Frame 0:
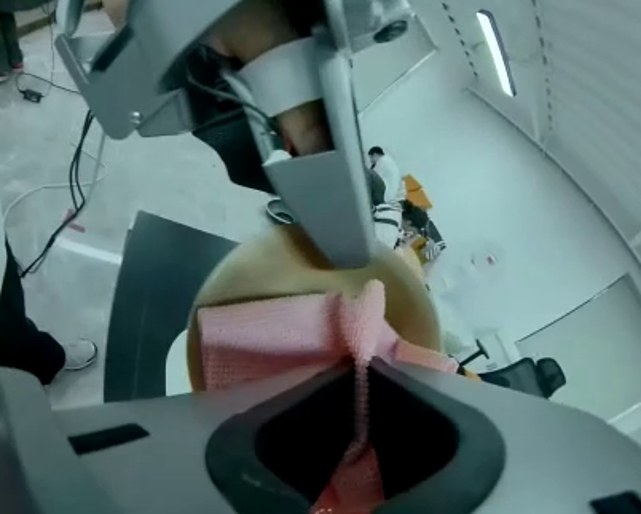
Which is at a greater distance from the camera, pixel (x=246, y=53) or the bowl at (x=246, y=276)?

the bowl at (x=246, y=276)

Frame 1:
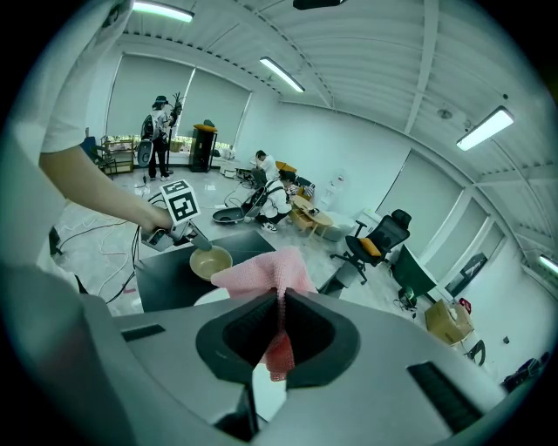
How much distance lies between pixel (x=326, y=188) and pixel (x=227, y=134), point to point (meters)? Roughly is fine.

roughly 3.2 m

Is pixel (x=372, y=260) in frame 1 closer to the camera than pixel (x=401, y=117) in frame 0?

yes

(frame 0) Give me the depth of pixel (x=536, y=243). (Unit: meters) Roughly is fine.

roughly 2.3 m

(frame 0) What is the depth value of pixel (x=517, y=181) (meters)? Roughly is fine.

roughly 2.5 m

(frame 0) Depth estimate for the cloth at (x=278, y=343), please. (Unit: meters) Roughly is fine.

roughly 0.1 m

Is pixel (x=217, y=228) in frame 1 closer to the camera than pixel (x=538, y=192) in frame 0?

yes

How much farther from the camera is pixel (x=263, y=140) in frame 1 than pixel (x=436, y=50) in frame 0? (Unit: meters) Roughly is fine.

1.2 m

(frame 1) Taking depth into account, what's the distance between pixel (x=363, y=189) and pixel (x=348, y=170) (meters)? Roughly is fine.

roughly 0.6 m

